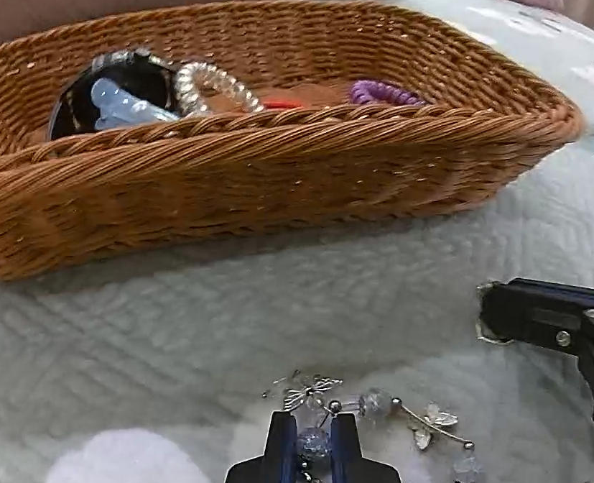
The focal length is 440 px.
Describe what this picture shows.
A black gripper is at a beaded piece of jewellery with small metallic charms on a pale quilted cloth, with a brown woven basket of small items behind it.
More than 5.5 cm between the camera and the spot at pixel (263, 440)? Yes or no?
yes
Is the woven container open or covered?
Open at the top
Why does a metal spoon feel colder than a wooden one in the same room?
Metal conducts heat away from your hand faster than wood does.
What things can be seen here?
There is a brown wicker basket, a purple coiled band, a pearly beaded loop, a light blue item, a round black item, beaded jewellery with charms, black gripper parts and a pale quilted cloth.
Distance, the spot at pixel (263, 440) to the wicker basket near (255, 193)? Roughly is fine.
8 cm
